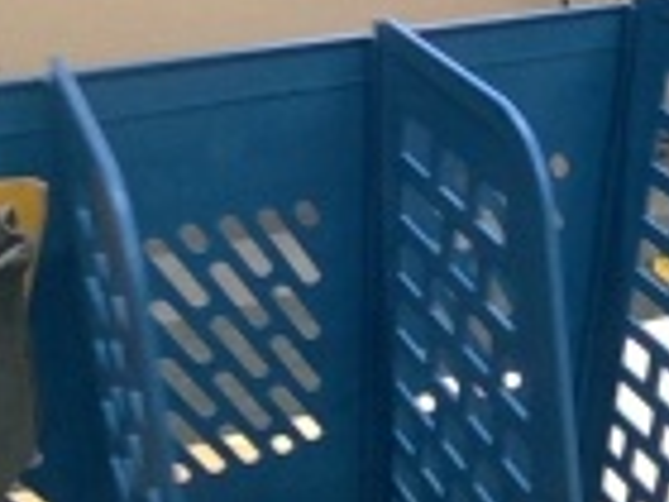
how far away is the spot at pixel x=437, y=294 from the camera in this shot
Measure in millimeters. approximately 265 mm
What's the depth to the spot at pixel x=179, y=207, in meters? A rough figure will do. approximately 0.27 m
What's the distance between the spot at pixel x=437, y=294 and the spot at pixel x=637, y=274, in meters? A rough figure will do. approximately 0.09 m
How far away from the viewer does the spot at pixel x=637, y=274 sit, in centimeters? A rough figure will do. approximately 32 cm
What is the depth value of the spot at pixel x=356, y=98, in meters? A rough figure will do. approximately 0.28 m
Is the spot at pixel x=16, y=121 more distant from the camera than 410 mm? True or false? false
